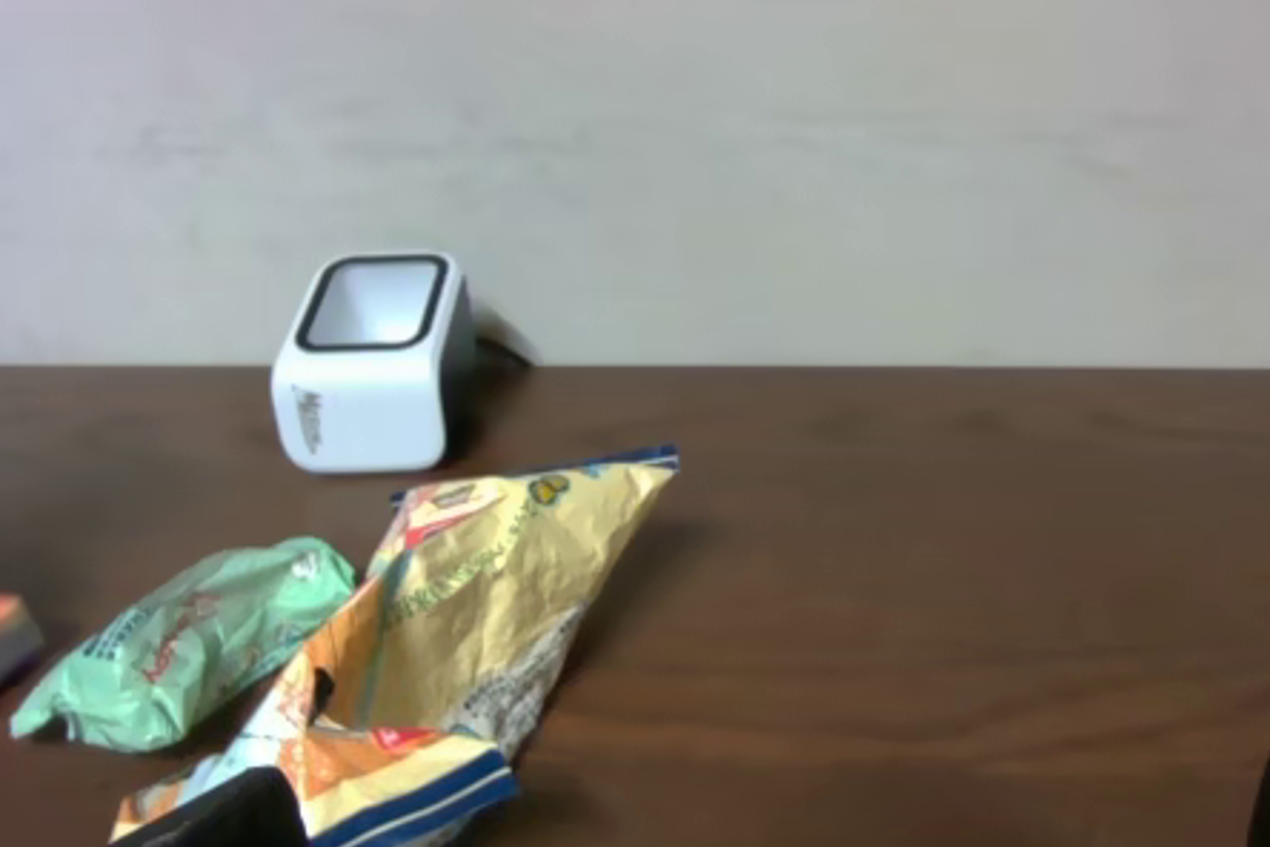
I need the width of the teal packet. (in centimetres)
5.0 cm.
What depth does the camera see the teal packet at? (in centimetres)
32.9 cm.
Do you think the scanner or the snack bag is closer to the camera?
The snack bag.
